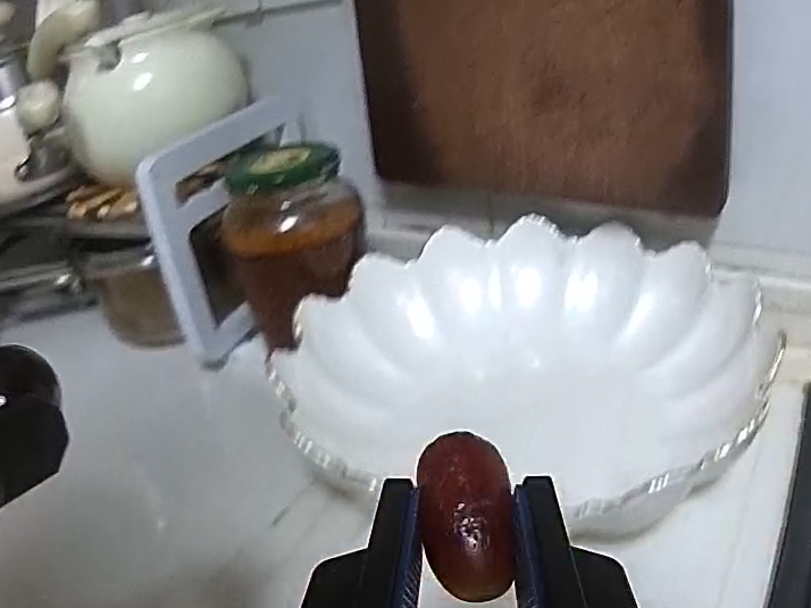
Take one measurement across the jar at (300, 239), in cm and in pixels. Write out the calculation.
Physical span ≈ 9.4 cm
Edges: (232, 262), (364, 219)
Apparent span = √((364 - 232)² + (262 - 219)²) = 139 px
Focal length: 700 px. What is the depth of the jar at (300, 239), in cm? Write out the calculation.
Depth = focal length · physical span / apparent span = 700 · 9.4 / 139 = 47.3 cm
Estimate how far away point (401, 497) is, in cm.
11.3
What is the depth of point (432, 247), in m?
0.496
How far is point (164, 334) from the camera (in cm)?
54.6
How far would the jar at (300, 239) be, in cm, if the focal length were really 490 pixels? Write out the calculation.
Depth = focal length · physical span / apparent span = 490 · 9.4 / 139 = 33.1 cm
